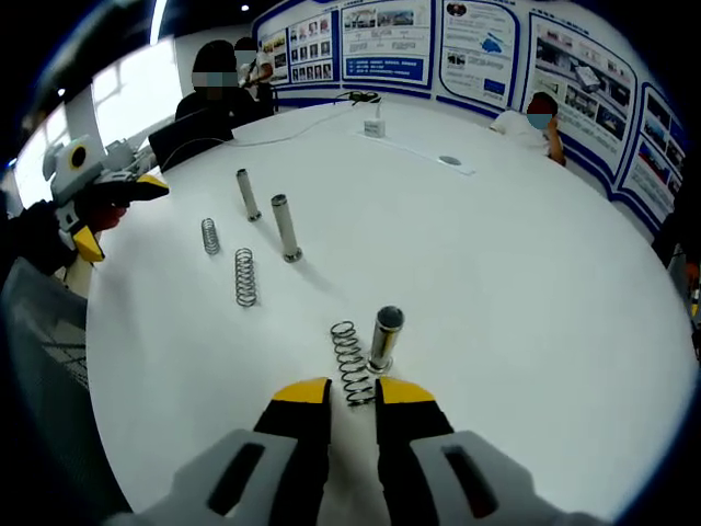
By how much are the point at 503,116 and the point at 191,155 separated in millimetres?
1740

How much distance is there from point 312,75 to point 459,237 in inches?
134.98

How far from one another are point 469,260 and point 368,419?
0.156m

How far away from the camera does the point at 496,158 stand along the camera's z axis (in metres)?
0.400

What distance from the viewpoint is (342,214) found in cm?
23.3

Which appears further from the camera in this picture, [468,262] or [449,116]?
[449,116]

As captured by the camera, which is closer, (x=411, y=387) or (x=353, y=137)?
(x=411, y=387)

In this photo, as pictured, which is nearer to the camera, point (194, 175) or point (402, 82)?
point (194, 175)

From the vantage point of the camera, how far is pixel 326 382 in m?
0.109

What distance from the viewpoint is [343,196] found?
0.256 metres

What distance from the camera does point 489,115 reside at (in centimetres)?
135.4

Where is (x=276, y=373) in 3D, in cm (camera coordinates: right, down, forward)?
(-4.8, 6.3, 12.8)

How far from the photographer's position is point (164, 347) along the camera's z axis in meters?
0.130

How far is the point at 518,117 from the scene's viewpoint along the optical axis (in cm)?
97.4

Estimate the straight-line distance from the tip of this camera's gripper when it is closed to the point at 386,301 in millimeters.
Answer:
58

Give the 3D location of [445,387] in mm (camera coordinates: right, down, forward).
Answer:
(55, 71, 121)

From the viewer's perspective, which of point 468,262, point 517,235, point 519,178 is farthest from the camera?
point 519,178

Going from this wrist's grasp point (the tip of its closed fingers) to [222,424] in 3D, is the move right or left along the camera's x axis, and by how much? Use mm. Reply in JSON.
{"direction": "left", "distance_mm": 85}

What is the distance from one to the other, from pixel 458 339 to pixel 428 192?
0.192 metres

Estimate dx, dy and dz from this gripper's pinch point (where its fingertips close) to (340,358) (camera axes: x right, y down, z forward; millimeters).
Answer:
(-13, -8, 10)

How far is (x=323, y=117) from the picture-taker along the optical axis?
0.570 m

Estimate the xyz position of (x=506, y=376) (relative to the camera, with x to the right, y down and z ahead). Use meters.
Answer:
(0.103, 0.072, 0.120)

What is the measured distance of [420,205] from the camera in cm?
24.6

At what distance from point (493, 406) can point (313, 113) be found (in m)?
0.839

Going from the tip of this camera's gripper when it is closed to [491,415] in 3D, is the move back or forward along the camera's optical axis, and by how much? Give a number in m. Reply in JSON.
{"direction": "back", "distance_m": 0.021}

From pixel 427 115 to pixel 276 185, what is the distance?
0.674m

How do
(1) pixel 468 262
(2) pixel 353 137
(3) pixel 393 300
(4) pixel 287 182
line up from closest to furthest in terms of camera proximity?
1. (3) pixel 393 300
2. (1) pixel 468 262
3. (4) pixel 287 182
4. (2) pixel 353 137
